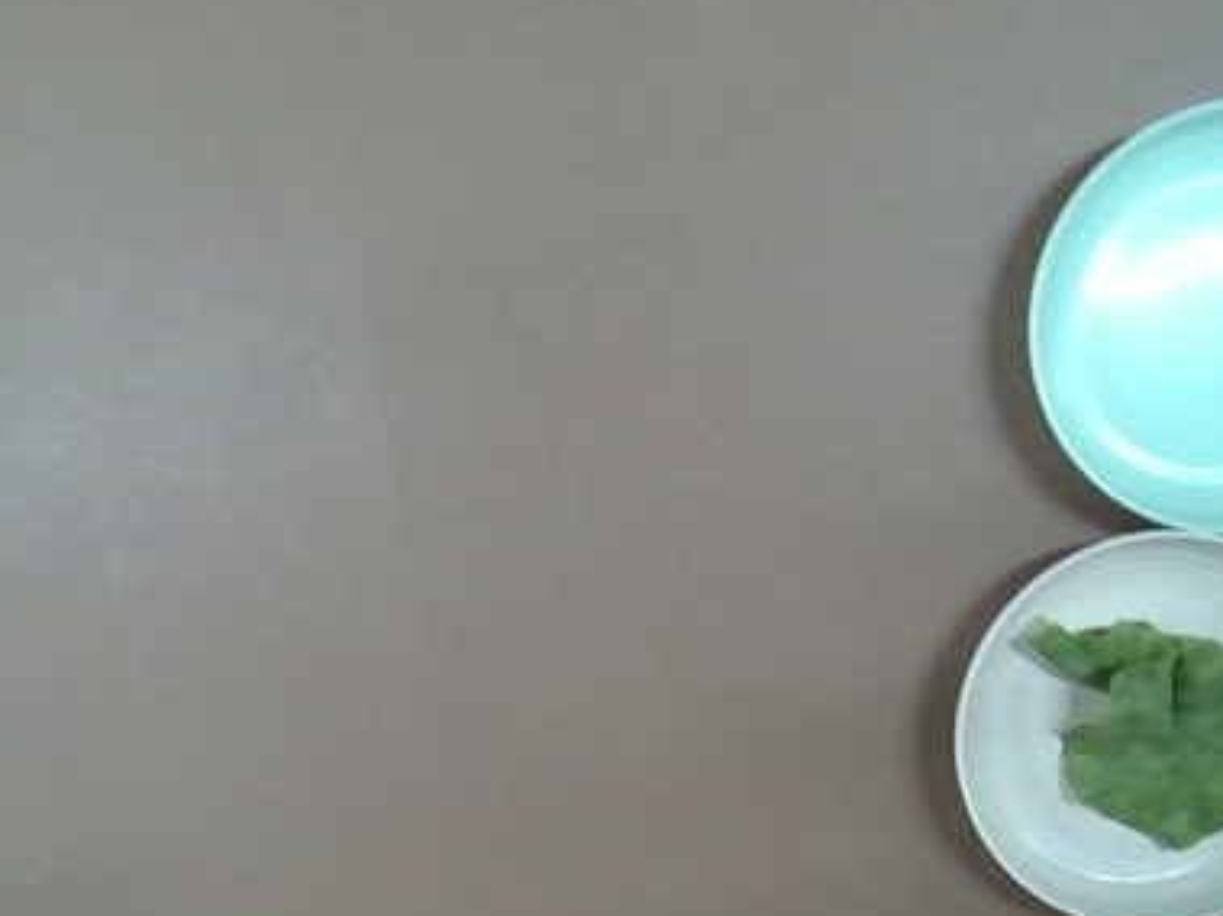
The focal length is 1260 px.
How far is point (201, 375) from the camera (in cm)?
61.1
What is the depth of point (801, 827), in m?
0.638
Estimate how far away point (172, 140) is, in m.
0.595
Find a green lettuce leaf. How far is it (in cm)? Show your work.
Position in the image: (1192, 753)
Edge pixels: (1141, 620), (1199, 838)
Size in the image = sqrt((1199 - 1141)^2 + (838 - 620)^2) = 226 px
True size ≈ 11.7 cm
Distance = focal length * true size / size in the image = 1260 * 11.7 / 226 = 65.2 cm
